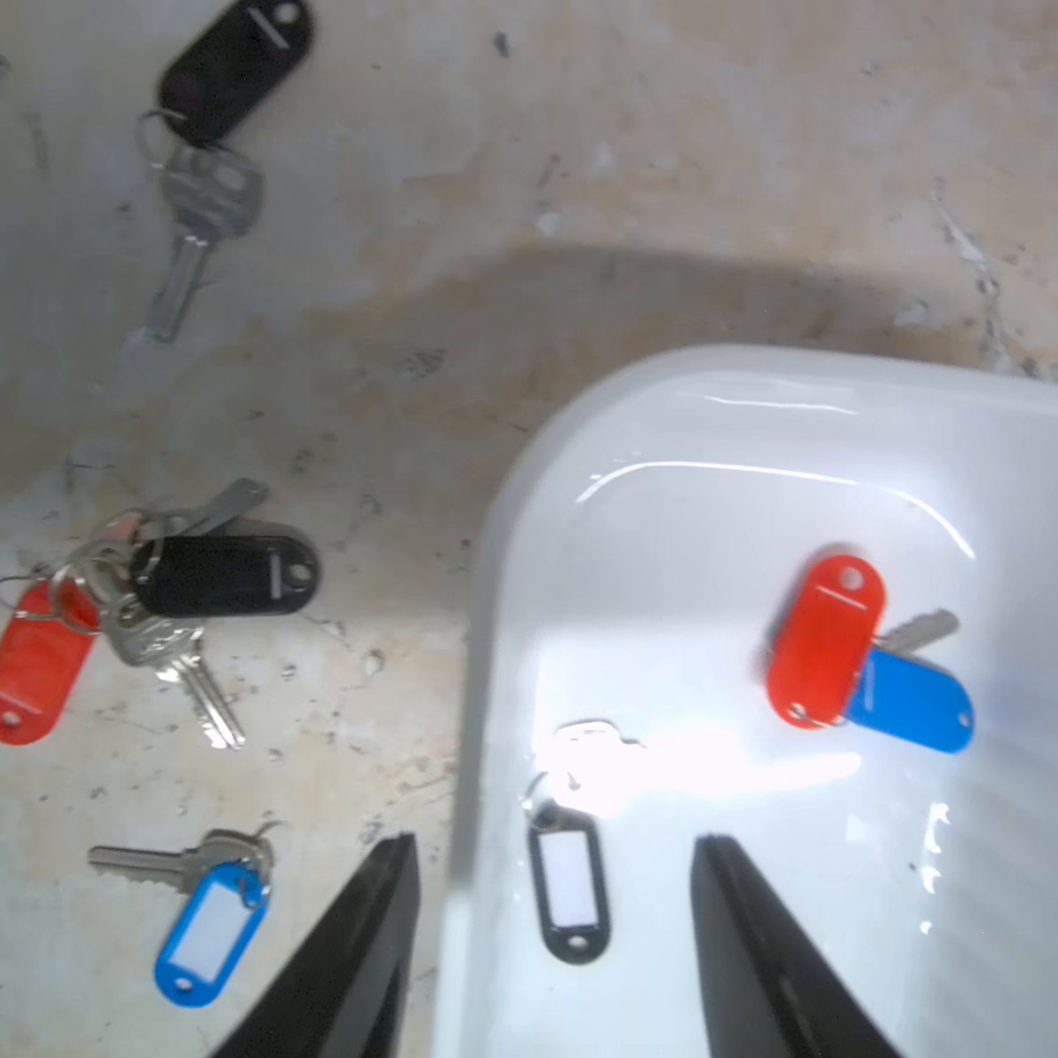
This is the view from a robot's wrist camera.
> Along whichever side is longest, how long is the blue tag at (218, 923)? In mm, please.
48 mm
> Along whichever side is longest, how long is the red tag at (823, 644)? In mm, please.
49 mm
> In the actual world, the black tag at (259, 38) is how far from the blue tag at (218, 923)? In mm, please.
239 mm
> Not the length, the width: how wide is the blue tag at (218, 923)? In mm, please.
21 mm
> Tell me how far it is between the red tag at (823, 644) and the silver key at (212, 182). In mm, please.
210 mm
> From this photo, how wide is the red tag at (823, 644)? In mm, please.
24 mm
